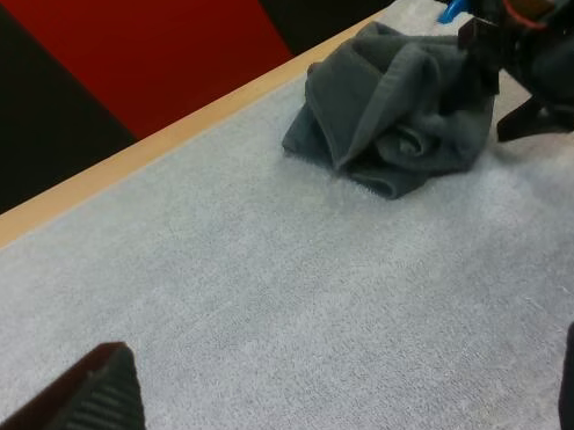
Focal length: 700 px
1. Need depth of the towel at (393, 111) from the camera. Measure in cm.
53.7 cm.
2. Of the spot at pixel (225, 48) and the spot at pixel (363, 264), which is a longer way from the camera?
The spot at pixel (225, 48).
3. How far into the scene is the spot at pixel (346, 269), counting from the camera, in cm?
50.9 cm.
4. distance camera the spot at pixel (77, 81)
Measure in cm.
81.2 cm.
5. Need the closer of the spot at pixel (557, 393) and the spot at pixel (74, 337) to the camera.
The spot at pixel (557, 393).
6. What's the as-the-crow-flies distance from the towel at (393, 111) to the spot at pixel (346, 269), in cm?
12.8 cm.
